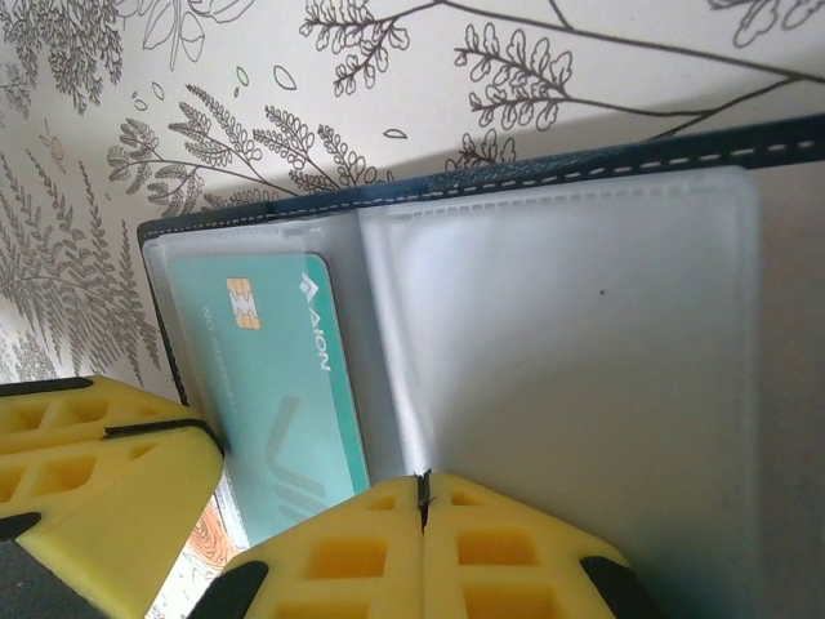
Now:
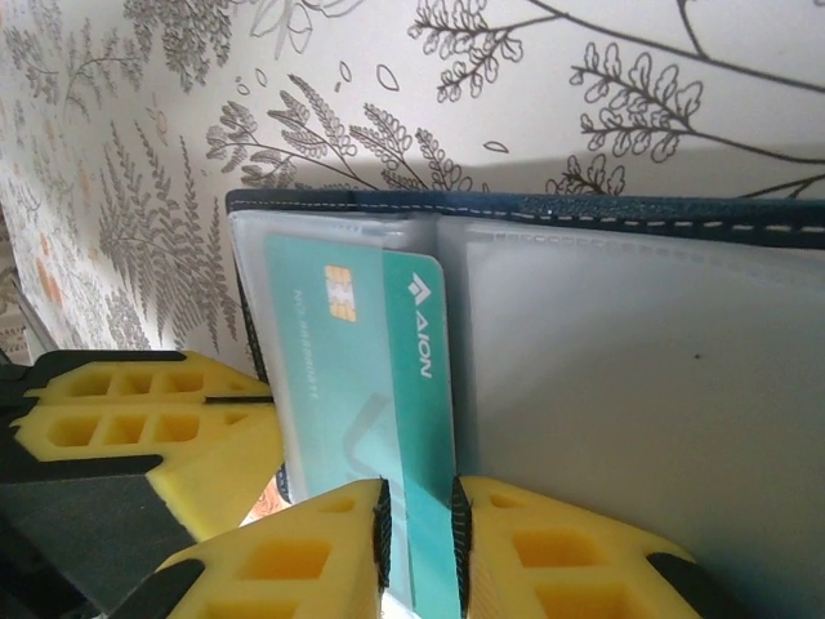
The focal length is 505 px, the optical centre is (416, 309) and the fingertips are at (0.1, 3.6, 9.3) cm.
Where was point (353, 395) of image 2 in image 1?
[267, 402]
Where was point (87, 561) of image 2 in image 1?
out of view
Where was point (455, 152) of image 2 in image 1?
[357, 144]
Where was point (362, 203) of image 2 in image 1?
[281, 211]
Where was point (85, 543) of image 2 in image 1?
out of view
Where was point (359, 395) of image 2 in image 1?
[272, 401]
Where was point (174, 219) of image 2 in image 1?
[81, 250]
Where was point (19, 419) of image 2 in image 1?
out of view
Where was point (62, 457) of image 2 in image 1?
out of view
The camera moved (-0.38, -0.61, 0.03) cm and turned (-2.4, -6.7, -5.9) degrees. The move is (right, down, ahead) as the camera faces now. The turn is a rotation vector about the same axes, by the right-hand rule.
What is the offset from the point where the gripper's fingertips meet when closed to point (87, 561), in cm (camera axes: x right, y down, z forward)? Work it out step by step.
Match in image 1: out of view, so can't triangulate
Depth by eye ≈ 12.0 cm
Right of the camera = (x − centre x) × depth ÷ focal length = (87 − 416) × 12.0 ÷ 505 = -7.8 cm
Down from the camera = (y − centre y) × depth ÷ focal length = (561 − 309) × 12.0 ÷ 505 = 6.0 cm
From the fingertips = (right, down, depth) − fingertips = (-7.8, 6.0, 12.0) − (0.1, 3.6, 9.3) = (-7.9, 2.4, 2.7) cm
Between the fingers? no
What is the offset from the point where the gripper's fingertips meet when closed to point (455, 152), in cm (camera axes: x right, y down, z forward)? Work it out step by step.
Match in image 1: (357, 144)
Lens distortion: small
Without the rotation = (357, 144) rotated by (2.4, 6.7, 5.9) degrees = (434, 119)
Disparity in y = 119 − 152 = -33 px
Pixels from centre = 119 − 309 = -190 px
Depth = (focal length × move down − pixels from centre × move ahead) ÷ disparity = (505 × (-0.61) − (-190) × 0.03) ÷ (-33) = (-308.05 − (-5.7)) ÷ (-33) = -302.35 ÷ (-33) = 9.2 cm
Right of the camera = (x − centre x) × depth ÷ focal length = (455 − 416) × 9.2 ÷ 505 = 0.7 cm
Down from the camera = (y − centre y) × depth ÷ focal length = (152 − 309) × 9.2 ÷ 505 = -2.9 cm
From the fingertips = (right, down, depth) − fingertips = (0.7, -2.9, 9.2) − (0.1, 3.6, 9.3) = (0.6, -6.5, -0.1) cm
Between the fingers? no
